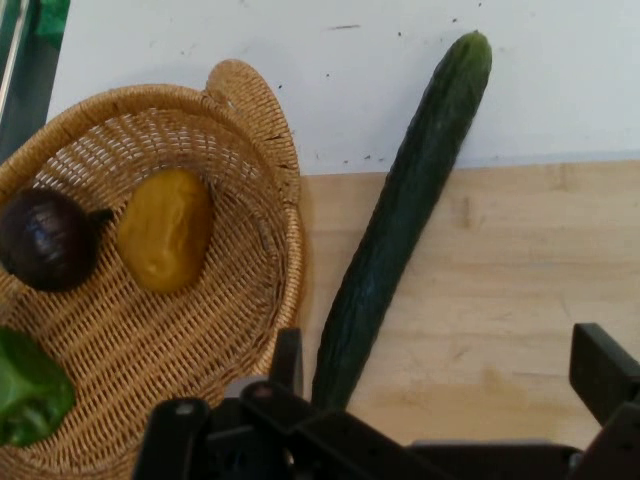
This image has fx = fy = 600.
Is the basket near <215, 161> further back in the scene than the spot at <283, 154>? True or false? True
Find the distance between the spot at <467, 376> and the camera. About 400 millimetres from the camera.
How far would I have to move to get from the spot at <623, 137> to the yellow vegetable near <165, 230> in a straight line? 325 millimetres or so.
Estimate depth: the yellow vegetable near <165, 230>. It's about 428 millimetres away.
how far the basket near <215, 161> from the spot at <135, 418> Best guess: 205 millimetres.
Estimate the distance between the camera and the spot at <135, 418>. It's 454 millimetres away.
Along the viewing direction, how far away is the spot at <393, 160>? 472 millimetres from the camera.
